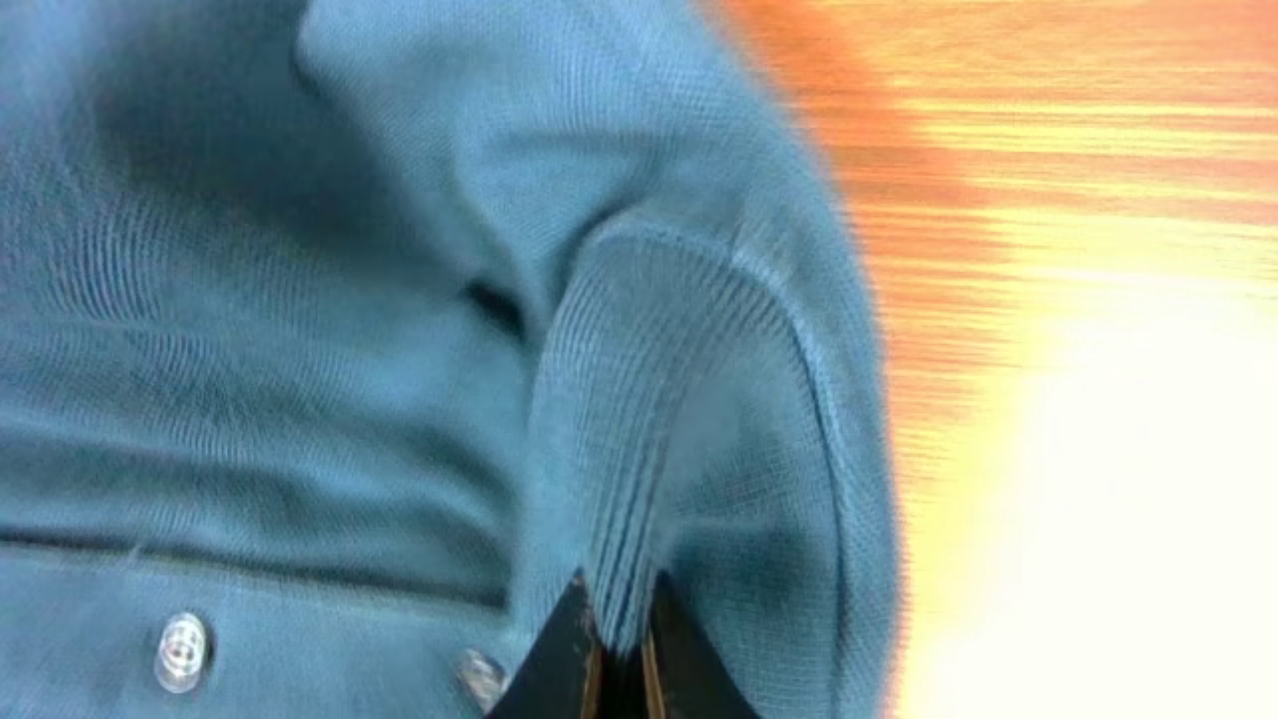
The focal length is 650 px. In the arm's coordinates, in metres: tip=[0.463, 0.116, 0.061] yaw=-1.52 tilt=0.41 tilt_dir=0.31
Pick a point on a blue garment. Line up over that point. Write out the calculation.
Blue garment: at (442, 346)
Spot straight below the gripper: (665, 483)
Gap right in the picture ≈ -0.056 m
Gap up in the picture ≈ 0.035 m
Picture right, in the arm's axes = (cos(yaw), sin(yaw)) = (cos(-1.52), sin(-1.52)) = (0.051, -0.999)
Picture up, in the arm's axes = (-sin(yaw), cos(yaw)) = (0.999, 0.051)
Move = gap right × picture right + gap up × picture up = -0.056 × (0.051, -0.999) + 0.035 × (0.999, 0.051) = (0.032, 0.058) m
Target = tip + move = (0.463, 0.116) + (0.032, 0.058) = (0.495, 0.174) m
Distance to move = √(0.032² + 0.058²) = 0.066 m
Already lined up (within 0.02 m)? 0.066 ≥ 0.02, so no
